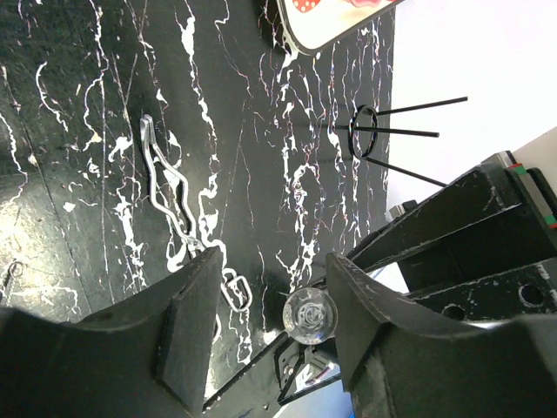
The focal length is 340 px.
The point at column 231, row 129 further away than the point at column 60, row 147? yes
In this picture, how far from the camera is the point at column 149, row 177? 0.263 metres
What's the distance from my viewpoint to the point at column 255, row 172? 0.352 metres
